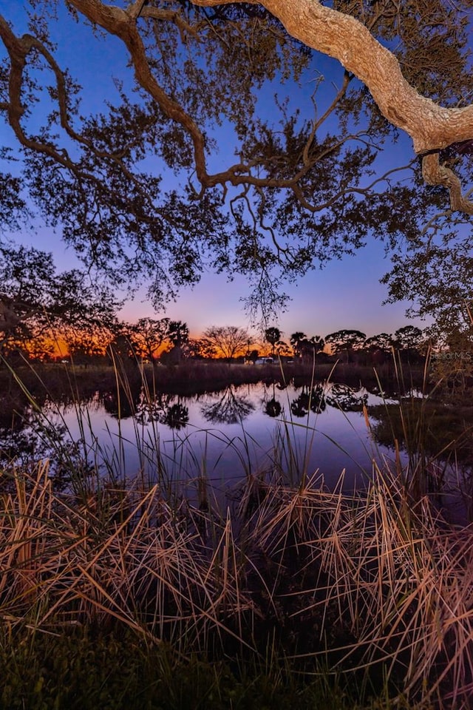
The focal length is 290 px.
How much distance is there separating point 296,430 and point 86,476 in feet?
19.8

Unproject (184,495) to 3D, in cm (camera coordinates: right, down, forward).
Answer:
(-61, 164, 338)

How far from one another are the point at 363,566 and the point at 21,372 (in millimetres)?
11673

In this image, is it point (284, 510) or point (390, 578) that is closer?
point (390, 578)

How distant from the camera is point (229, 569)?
228cm

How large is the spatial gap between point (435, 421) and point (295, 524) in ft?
17.2

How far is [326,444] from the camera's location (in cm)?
615

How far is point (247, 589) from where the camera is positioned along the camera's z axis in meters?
2.19

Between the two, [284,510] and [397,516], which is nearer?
[397,516]

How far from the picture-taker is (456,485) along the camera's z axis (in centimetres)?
365

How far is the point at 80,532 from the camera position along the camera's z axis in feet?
6.75

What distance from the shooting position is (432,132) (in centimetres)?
323

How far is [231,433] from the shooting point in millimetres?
7551

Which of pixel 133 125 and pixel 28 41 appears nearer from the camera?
pixel 28 41

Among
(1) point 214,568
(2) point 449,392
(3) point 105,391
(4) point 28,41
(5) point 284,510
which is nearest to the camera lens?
(1) point 214,568

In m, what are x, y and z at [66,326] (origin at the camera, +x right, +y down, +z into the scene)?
(-3.02, -0.51, 5.17)

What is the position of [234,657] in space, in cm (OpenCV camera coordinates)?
(-1, 175, 168)

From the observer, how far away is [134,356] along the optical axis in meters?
2.91

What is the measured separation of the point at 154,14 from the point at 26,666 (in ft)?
26.6

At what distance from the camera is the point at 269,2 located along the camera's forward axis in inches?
140

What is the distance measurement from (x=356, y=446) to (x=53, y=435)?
5.65m

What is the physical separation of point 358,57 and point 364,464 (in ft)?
18.4

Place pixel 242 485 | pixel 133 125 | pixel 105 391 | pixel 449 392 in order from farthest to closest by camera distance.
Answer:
pixel 105 391 > pixel 449 392 > pixel 133 125 > pixel 242 485
